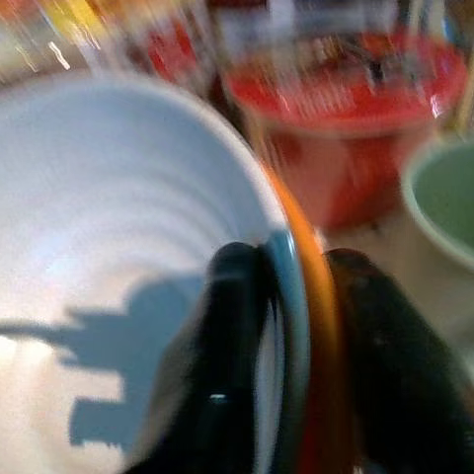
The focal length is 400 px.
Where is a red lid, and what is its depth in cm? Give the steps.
Position in the image: (362, 81)
Edges: (226, 81), (465, 81)
Span in pixels = 465 − 226 = 239 px
True span ≈ 13.1 cm
Distance from the camera = focal length × true span ÷ span in pixels = 400 × 13.1 ÷ 239 = 21.9 cm
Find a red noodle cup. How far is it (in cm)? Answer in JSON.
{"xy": [339, 108], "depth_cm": 20.2}
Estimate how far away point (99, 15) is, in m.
0.222
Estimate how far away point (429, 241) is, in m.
0.148
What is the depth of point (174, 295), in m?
0.149
